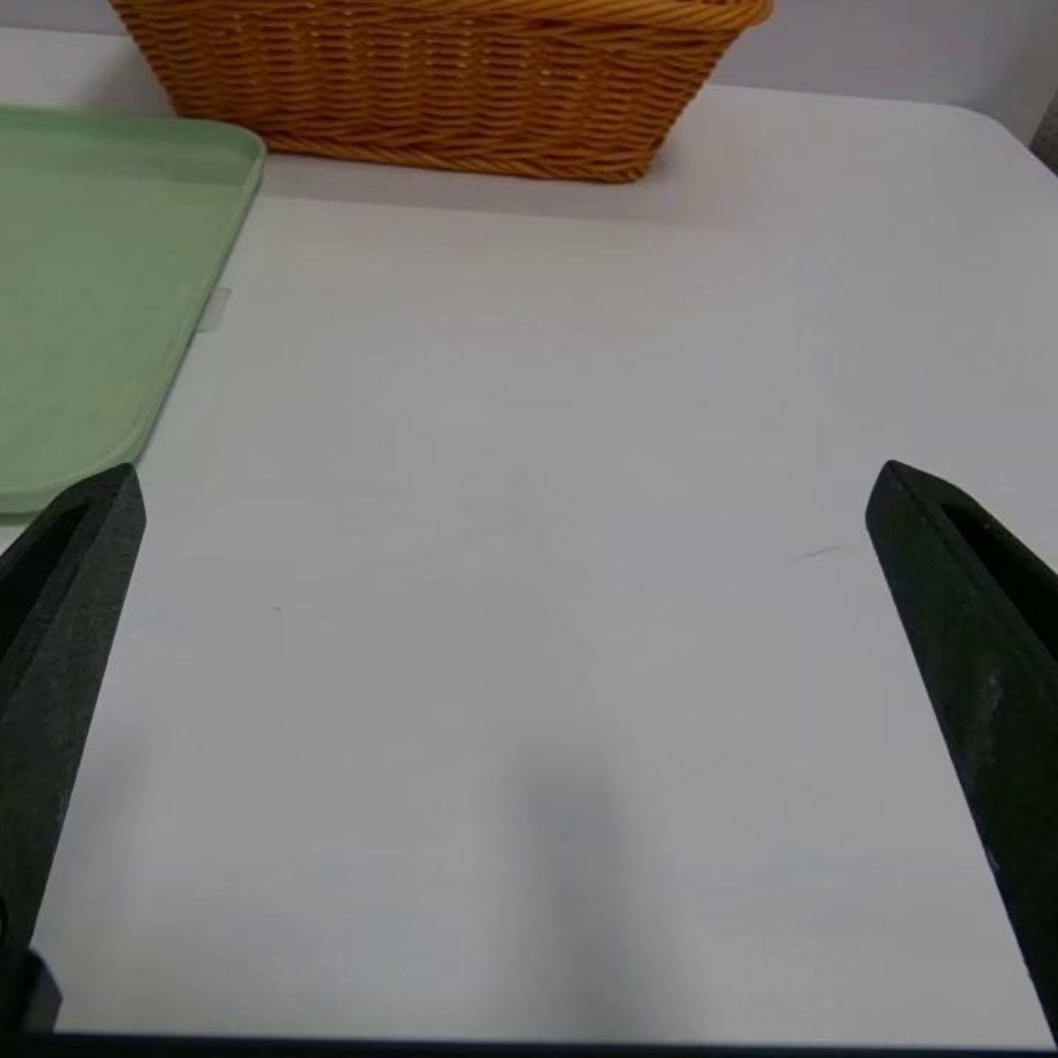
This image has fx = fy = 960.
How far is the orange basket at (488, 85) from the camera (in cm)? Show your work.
Actual size: about 23.6 cm
Edge pixels: (166, 91), (697, 91)
Size in the image = 697 - 166 = 531 px
Depth = focal length * actual size / size in the image = 960 * 23.6 / 531 = 42.7 cm
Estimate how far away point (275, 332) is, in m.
0.338
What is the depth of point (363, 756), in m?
0.213
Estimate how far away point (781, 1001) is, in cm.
17.9
